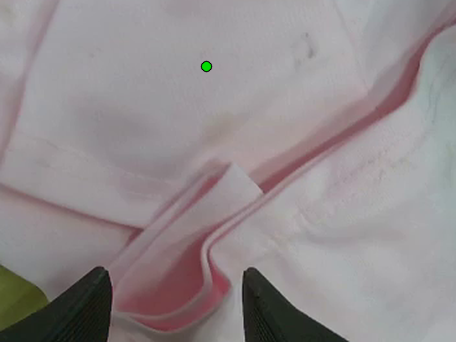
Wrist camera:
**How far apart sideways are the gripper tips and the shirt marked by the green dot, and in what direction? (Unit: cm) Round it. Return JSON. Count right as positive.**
{"right_cm": 1}

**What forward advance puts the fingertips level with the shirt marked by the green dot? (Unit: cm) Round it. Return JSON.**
{"value_cm": 7}

